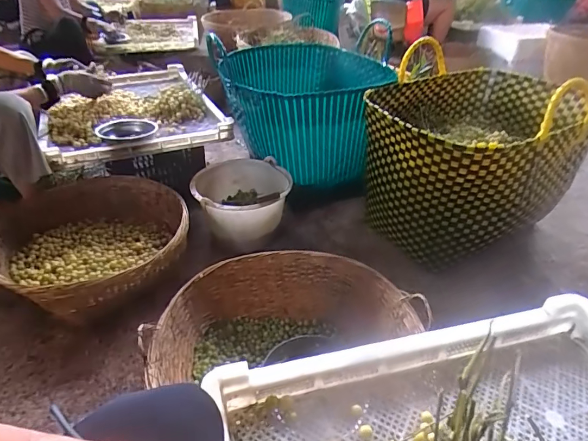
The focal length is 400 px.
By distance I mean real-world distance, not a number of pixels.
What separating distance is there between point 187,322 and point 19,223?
0.854 metres

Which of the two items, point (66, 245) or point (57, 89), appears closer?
point (66, 245)

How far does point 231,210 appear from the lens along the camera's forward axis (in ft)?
3.653

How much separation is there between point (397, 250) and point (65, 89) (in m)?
1.268

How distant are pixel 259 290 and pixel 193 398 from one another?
0.610 metres

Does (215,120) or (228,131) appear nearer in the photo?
(228,131)

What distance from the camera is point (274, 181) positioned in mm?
1293

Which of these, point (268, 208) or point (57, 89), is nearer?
point (268, 208)

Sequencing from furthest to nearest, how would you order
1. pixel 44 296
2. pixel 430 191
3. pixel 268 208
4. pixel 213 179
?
pixel 213 179
pixel 268 208
pixel 430 191
pixel 44 296

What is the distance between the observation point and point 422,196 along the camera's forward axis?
1.074m

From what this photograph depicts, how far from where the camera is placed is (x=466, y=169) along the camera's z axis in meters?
0.953

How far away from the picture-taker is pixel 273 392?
519 millimetres

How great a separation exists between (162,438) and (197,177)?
1000 millimetres

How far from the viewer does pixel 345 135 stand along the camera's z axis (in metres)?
1.243

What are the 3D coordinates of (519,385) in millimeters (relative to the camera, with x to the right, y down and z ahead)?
(310, 227, 553)

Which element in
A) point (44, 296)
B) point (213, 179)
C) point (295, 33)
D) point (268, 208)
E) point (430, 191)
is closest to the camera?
point (44, 296)

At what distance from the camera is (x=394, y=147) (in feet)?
3.574

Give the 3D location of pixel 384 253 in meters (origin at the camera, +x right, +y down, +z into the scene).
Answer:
(0.288, 0.106, 1.277)

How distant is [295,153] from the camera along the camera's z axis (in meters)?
1.301

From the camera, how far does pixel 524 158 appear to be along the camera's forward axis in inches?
37.80

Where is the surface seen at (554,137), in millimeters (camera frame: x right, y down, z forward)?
(634, -202, 980)

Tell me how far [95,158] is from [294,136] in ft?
2.019

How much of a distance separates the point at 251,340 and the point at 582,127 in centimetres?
101.4
